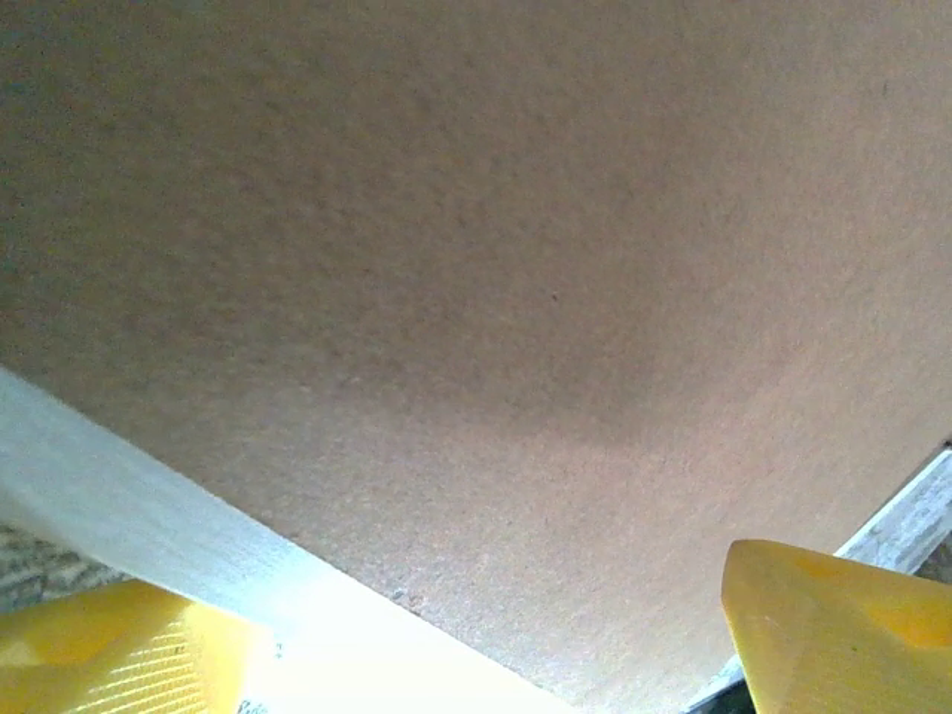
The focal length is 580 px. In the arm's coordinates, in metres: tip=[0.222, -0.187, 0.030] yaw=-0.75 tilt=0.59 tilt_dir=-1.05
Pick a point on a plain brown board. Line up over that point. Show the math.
Plain brown board: at (530, 304)
Spot straight below the gripper: (452, 517)
Error right in the picture ~ 0.015 m
Error up in the picture ~ 0.038 m
Picture right, in the arm's axes = (cos(yaw), sin(yaw)) = (cos(-0.75), sin(-0.75)) = (0.732, -0.682)
Picture up, in the arm's axes = (-sin(yaw), cos(yaw)) = (0.682, 0.732)
Move = error right * picture right + error up * picture up = 0.015 * (0.732, -0.682) + 0.038 * (0.682, 0.732) = (0.037, 0.018) m
Target = tip + move = (0.222, -0.187) + (0.037, 0.018) = (0.259, -0.169) m
Distance to move = sqrt(0.037**2 + 0.018**2) = 0.041 m
Already lined up (within 0.02 m)? 0.041 >= 0.02, so no
